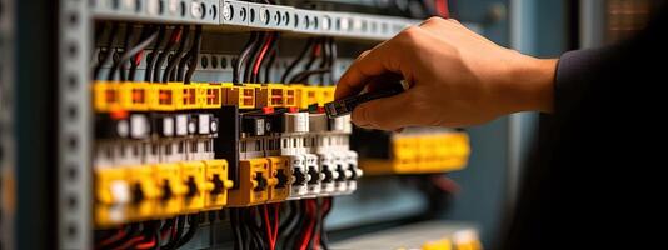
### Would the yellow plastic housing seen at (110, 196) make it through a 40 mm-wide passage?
yes

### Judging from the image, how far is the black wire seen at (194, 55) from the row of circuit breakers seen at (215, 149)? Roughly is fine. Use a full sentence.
The distance of the black wire seen at (194, 55) from the row of circuit breakers seen at (215, 149) is about 73 mm.

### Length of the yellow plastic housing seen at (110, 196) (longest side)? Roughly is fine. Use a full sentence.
The maximum extent of the yellow plastic housing seen at (110, 196) is roughly 38 mm.

